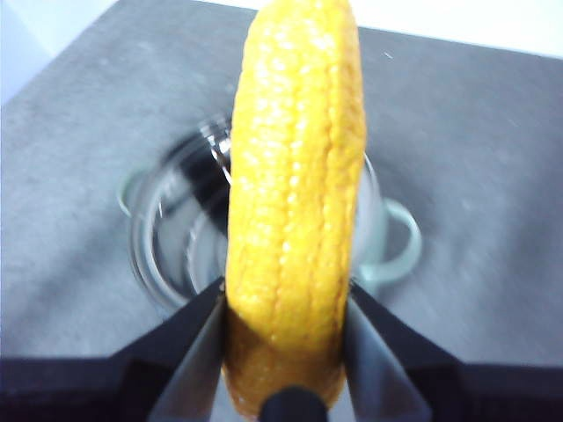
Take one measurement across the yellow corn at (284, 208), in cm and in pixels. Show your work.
True span ≈ 3.4 cm
Edge pixels: (228, 207), (355, 211)
Span in pixels = sqrt((355 - 228)^2 + (211 - 207)^2) = 127 px
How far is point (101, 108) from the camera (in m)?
0.705
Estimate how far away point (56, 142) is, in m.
0.679
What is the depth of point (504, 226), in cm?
44.9
